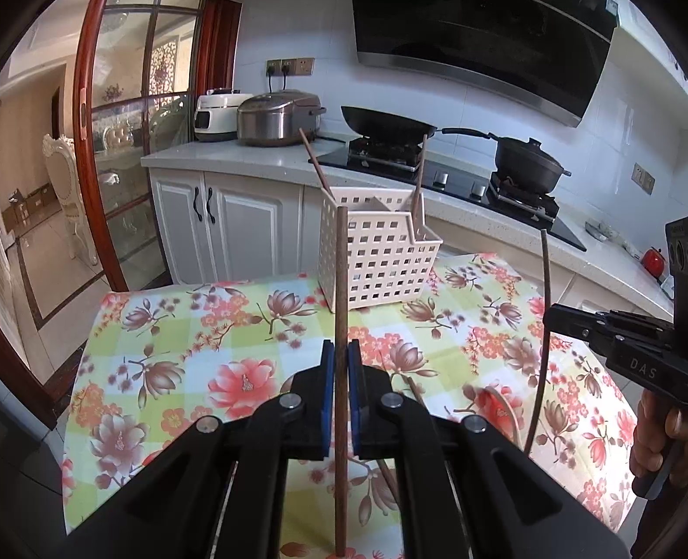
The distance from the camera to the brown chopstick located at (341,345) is 4.7 inches.
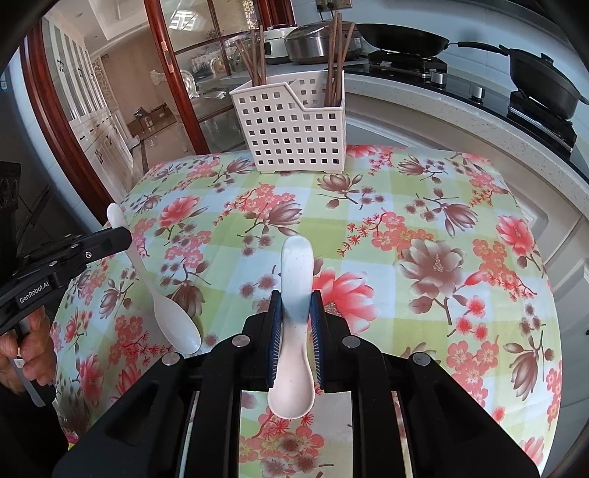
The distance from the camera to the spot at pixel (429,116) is 13.7 inches.
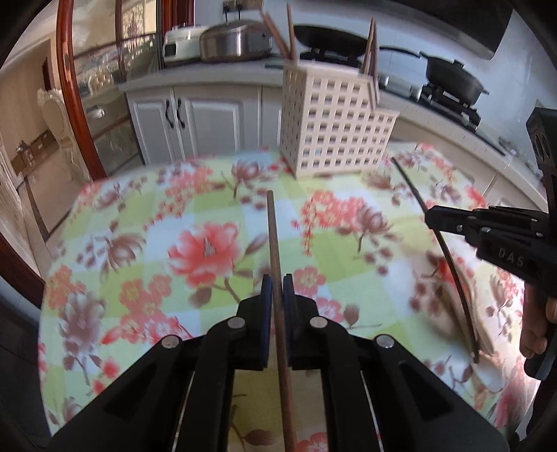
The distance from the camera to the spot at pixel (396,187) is 11.4 inches.
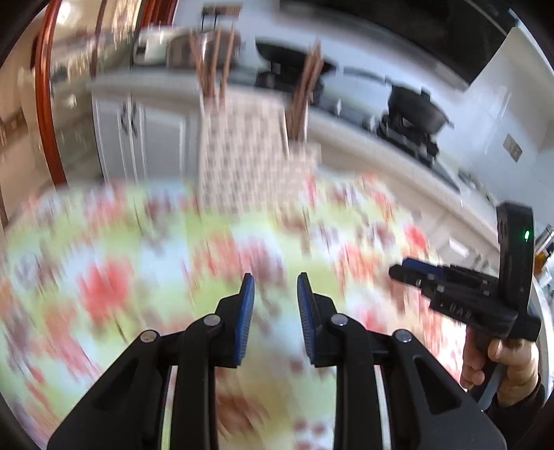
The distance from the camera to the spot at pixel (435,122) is 18.6 inches.
